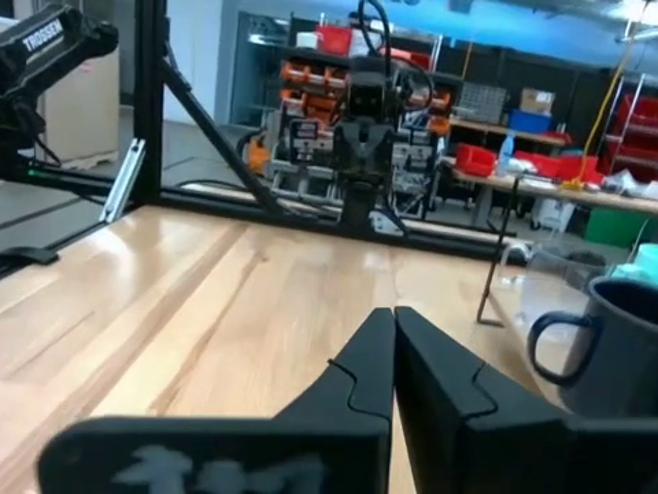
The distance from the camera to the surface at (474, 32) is 4216 millimeters.
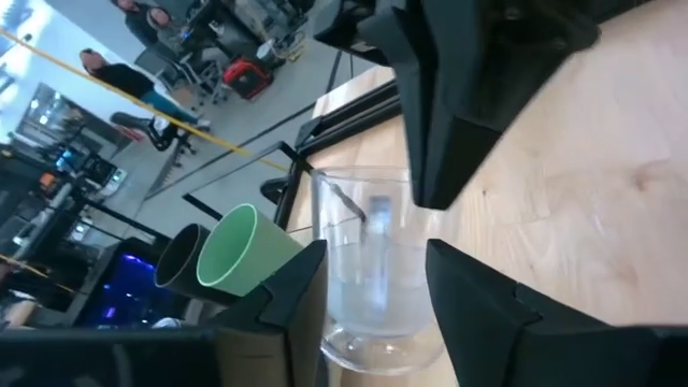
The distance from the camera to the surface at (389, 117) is 563 millimeters.
